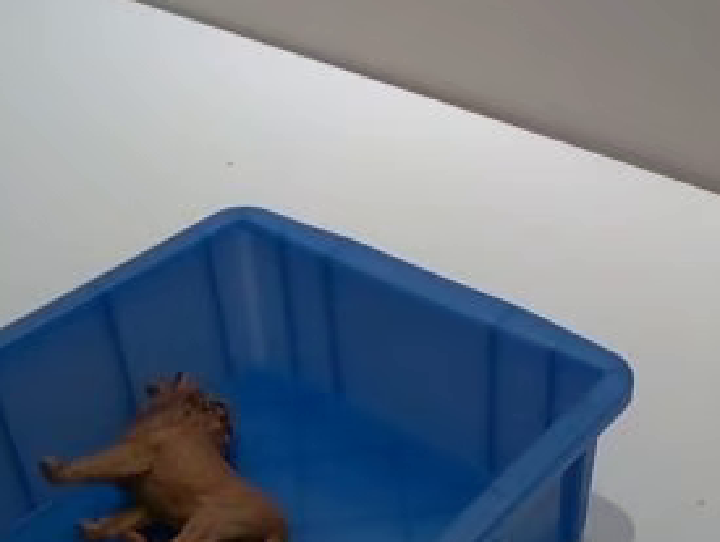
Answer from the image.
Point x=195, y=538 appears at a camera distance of thirty-three centimetres.
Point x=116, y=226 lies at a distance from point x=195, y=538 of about twenty-five centimetres.
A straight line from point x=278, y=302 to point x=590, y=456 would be fifteen centimetres long.
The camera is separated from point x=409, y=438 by thirty-nine centimetres.
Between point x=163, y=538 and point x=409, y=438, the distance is ten centimetres.
